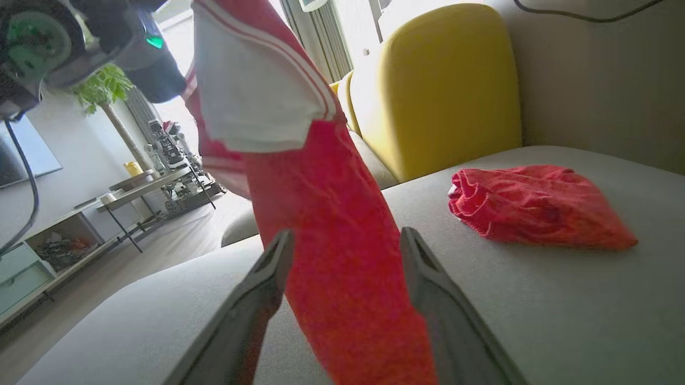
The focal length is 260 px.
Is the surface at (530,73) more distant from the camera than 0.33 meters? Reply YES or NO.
YES
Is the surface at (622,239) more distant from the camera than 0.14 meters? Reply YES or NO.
YES
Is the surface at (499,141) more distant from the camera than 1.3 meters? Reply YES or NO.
NO
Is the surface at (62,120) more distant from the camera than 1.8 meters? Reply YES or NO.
YES
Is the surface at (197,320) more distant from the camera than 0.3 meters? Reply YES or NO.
YES
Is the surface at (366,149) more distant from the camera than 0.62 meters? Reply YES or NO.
YES
